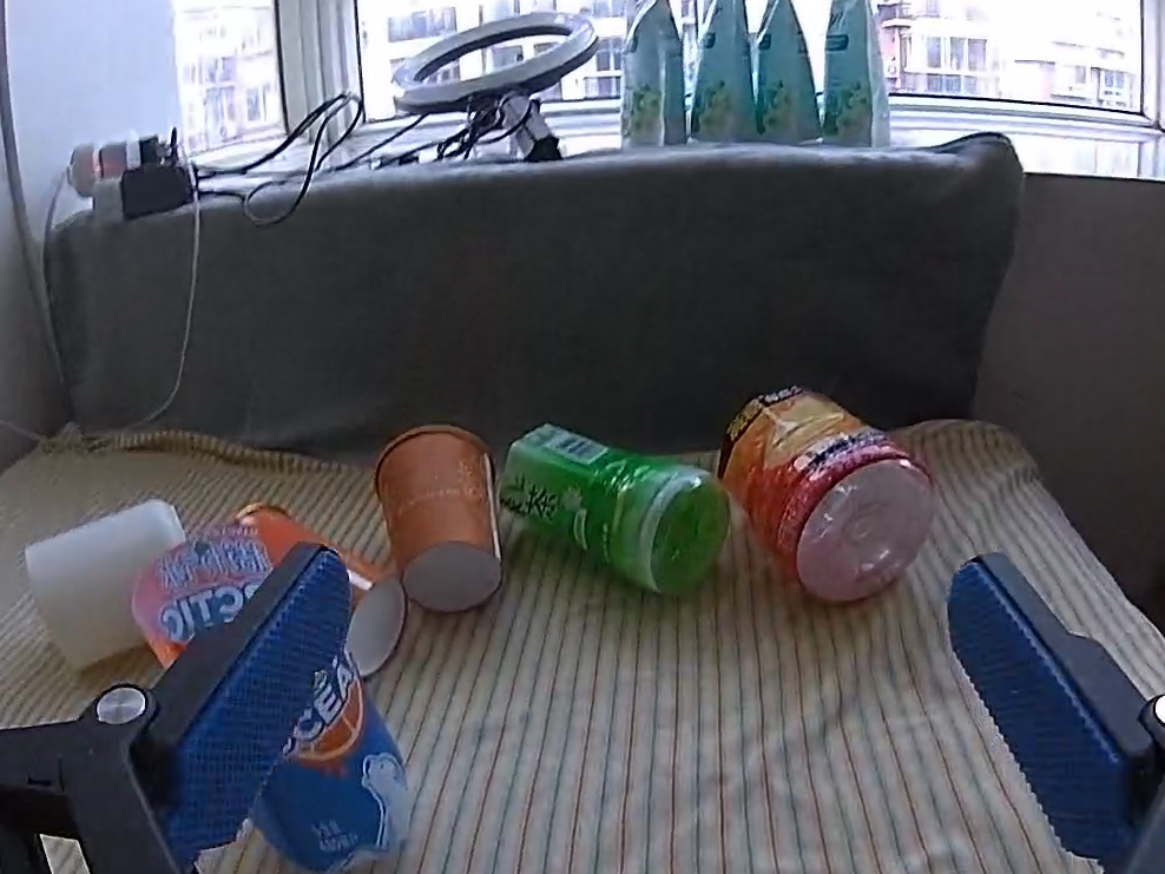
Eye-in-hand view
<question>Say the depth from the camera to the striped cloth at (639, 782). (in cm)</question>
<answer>24.9 centimetres</answer>
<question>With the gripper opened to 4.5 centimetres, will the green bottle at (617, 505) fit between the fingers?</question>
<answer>no</answer>
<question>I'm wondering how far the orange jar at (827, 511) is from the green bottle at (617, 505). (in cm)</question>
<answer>10.1 centimetres</answer>
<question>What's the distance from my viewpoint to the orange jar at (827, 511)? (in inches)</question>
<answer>12.4 inches</answer>
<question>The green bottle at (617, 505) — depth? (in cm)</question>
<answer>34.8 centimetres</answer>
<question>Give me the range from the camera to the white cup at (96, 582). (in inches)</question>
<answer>11.1 inches</answer>
